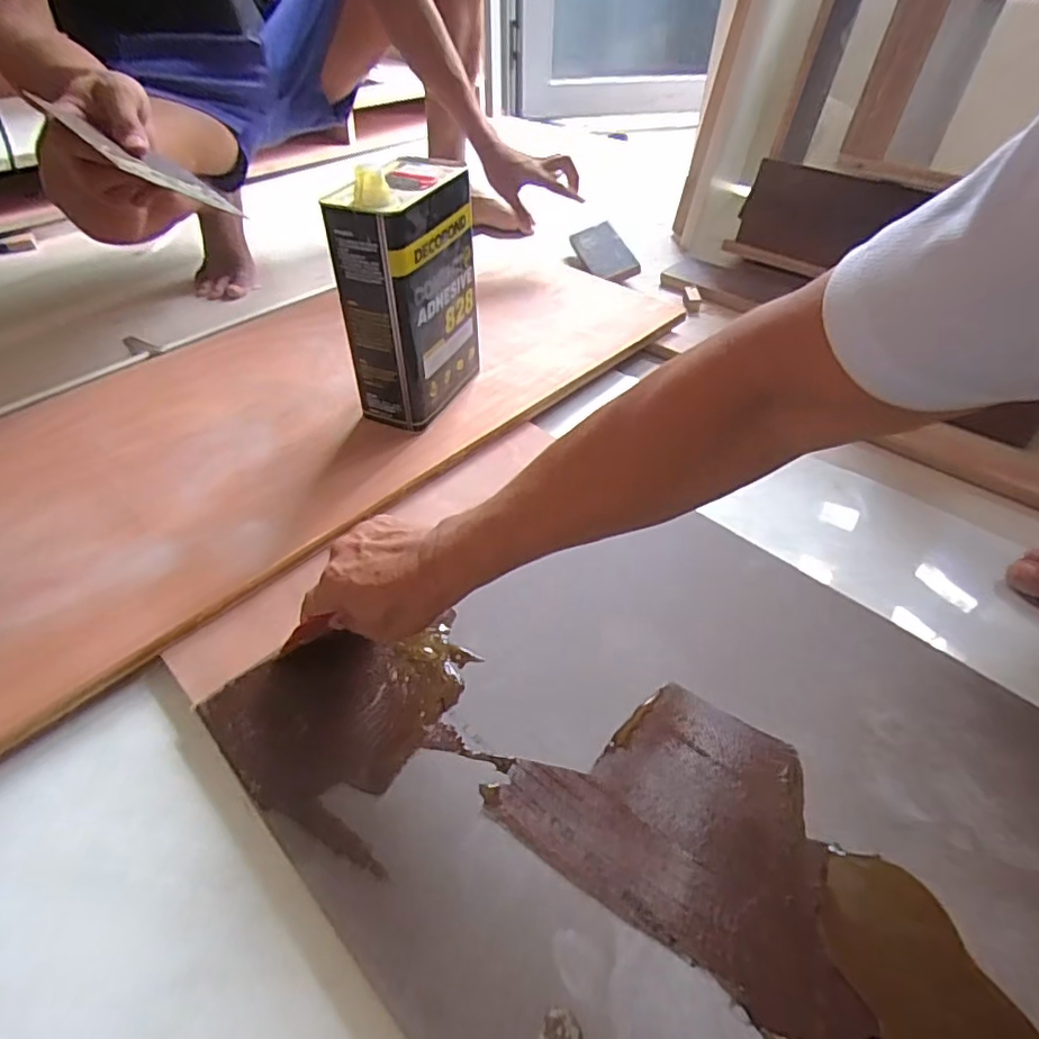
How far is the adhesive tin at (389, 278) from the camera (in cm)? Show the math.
Edge pixels: (387, 162), (438, 414)
Actual size: about 30.0 cm
Size in pixels = sqrt((438 - 387)^2 + (414 - 162)^2) = 257 px
Focal length: about 630 px
Depth = focal length * actual size / size in pixels = 630 * 30.0 / 257 = 73.5 cm
